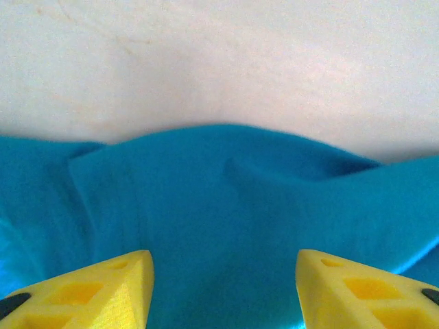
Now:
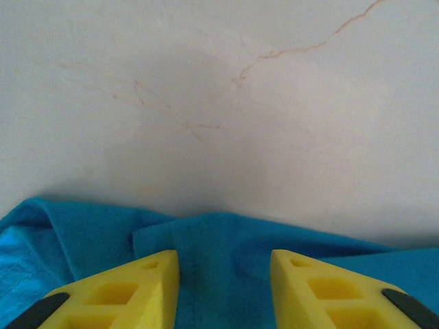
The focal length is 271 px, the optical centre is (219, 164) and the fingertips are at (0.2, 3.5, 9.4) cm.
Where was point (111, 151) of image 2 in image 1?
[41, 71]
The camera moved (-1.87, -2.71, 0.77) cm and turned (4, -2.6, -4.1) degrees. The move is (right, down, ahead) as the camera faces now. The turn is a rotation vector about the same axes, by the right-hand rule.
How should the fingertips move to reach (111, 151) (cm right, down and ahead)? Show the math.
In image 1: (41, 71)
Lens distortion: small
With the camera's turn undone = (41, 71) rotated by (-4, 2.6, 4.1) degrees = (68, 83)
Shift in y = 83 - 151 = -68 px
Pixels from centre = 83 - 164 = -81 px
Depth = (focal length * move down - pixels from centre * move ahead) / shift = (271 * (-2.71) - (-81) * 0.77) / (-68) = (-734.41 - (-62.37)) / (-68) = -672.04 / (-68) = 9.9 cm
Right of the camera = (x - centre x) * depth / focal length = (111 - 219) * 9.9 / 271 = -3.9 cm
Down from the camera = (y - centre y) * depth / focal length = (151 - 164) * 9.9 / 271 = -0.5 cm
Offset = (right, down, depth) - fingertips = (-3.9, -0.5, 9.9) - (0.2, 3.5, 9.4) = (-4.1, -4.0, 0.5) cm
Between the fingers? no
